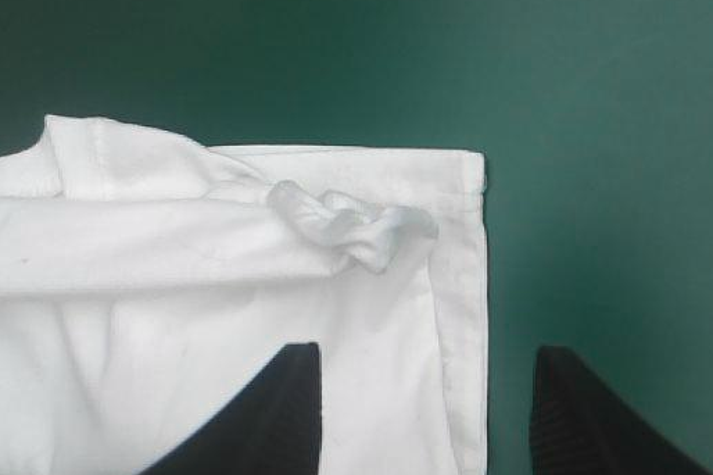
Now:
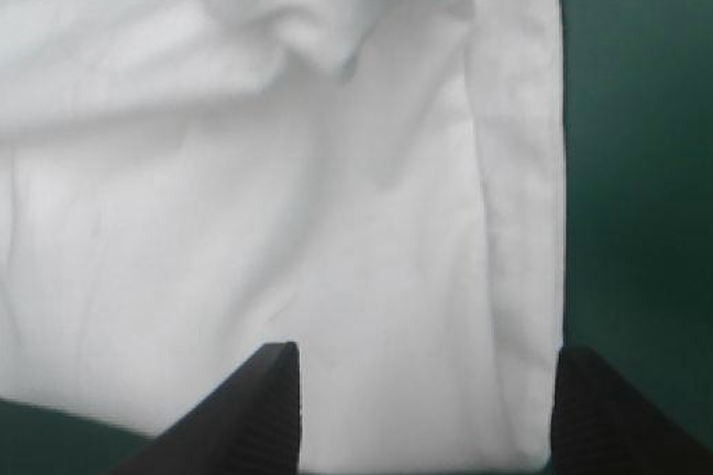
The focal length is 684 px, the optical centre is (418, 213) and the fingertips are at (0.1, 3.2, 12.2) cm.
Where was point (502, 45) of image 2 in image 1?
[451, 252]
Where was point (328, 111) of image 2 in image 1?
[344, 285]
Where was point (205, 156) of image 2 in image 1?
[266, 309]
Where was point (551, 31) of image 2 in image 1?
[480, 246]
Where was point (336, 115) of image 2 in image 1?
[345, 287]
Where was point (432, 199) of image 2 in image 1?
[404, 341]
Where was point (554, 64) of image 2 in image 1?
[482, 265]
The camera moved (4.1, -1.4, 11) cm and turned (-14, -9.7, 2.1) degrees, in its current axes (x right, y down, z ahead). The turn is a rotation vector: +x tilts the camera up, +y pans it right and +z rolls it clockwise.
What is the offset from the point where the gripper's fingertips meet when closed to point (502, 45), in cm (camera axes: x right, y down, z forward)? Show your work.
Match in image 1: (451, 252)
Lens distortion: small
Without the rotation = (451, 252) rotated by (14, 9.7, -2.1) degrees = (570, 78)
Shift in x = 570 − 502 = 68 px
Pixels from centre = 570 − 418 = 152 px
Depth = (focal length × move right − pixels from centre × move ahead) ÷ shift = (684 × 4.1 − 152 × 11) ÷ 68 = (2804.4 − 1672) ÷ 68 = 1132.4 ÷ 68 = 16.7 cm
Right of the camera = (x − centre x) × depth ÷ focal length = (502 − 418) × 16.7 ÷ 684 = 2.1 cm
Down from the camera = (y − centre y) × depth ÷ focal length = (45 − 213) × 16.7 ÷ 684 = -4.1 cm
From the fingertips = (right, down, depth) − fingertips = (2.1, -4.1, 16.7) − (0.1, 3.2, 12.2) = (2.0, -7.3, 4.5) cm
If I closed now, would that point be between the fingertips? no
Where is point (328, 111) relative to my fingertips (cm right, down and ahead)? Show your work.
Match in image 1: (344, 285)
Lens distortion: small
Without the rotation = (344, 285) rotated by (14, 9.7, -2.1) degrees = (460, 117)
Shift in x = 460 − 328 = 132 px
Pixels from centre = 460 − 418 = 42 px
Depth = (focal length × move right − pixels from centre × move ahead) ÷ shift = (684 × 4.1 − 42 × 11) ÷ 132 = (2804.4 − 462) ÷ 132 = 2342.4 ÷ 132 = 17.7 cm
Right of the camera = (x − centre x) × depth ÷ focal length = (328 − 418) × 17.7 ÷ 684 = -2.3 cm
Down from the camera = (y − centre y) × depth ÷ focal length = (111 − 213) × 17.7 ÷ 684 = -2.6 cm
From the fingertips = (right, down, depth) − fingertips = (-2.3, -2.6, 17.7) − (0.1, 3.2, 12.2) = (-2.4, -5.8, 5.5) cm
If I closed now, would that point be between the fingertips? no
